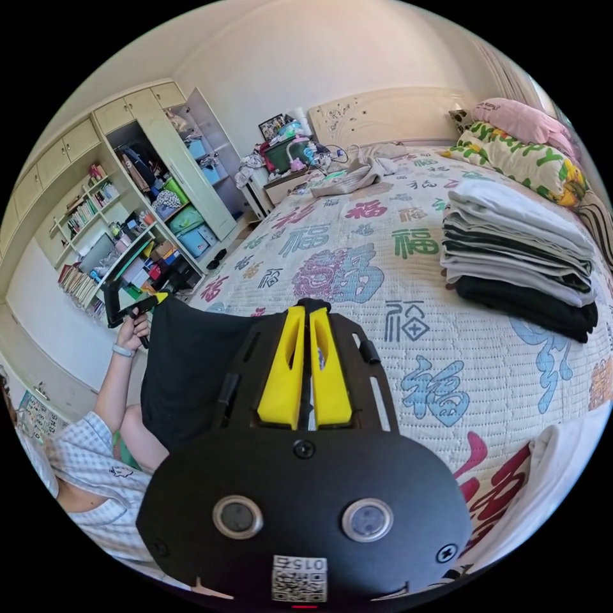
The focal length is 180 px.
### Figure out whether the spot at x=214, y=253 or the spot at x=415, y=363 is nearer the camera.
The spot at x=415, y=363

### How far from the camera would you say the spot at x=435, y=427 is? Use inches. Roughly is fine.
5 inches

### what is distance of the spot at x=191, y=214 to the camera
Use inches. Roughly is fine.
67 inches

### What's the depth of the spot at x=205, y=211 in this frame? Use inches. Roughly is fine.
71 inches

